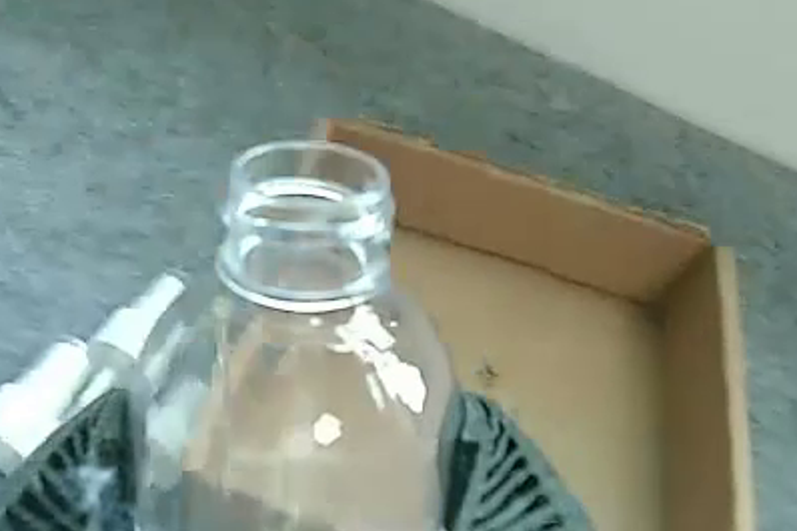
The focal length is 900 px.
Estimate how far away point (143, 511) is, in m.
0.112
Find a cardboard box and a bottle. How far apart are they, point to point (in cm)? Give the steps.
Cardboard box: at (581, 307), depth ≈ 34.6 cm
Bottle: at (287, 501), depth ≈ 10.7 cm
Difference in the image plane ≈ 10.5 cm
Depth difference = 34.6 − 10.7 = 23.9 cm
Straight-line distance = √(difference in the image plane² + depth difference²) = √(10.5² + 23.9²) = 26.1 cm
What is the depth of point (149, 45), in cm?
40.6
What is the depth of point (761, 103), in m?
0.418
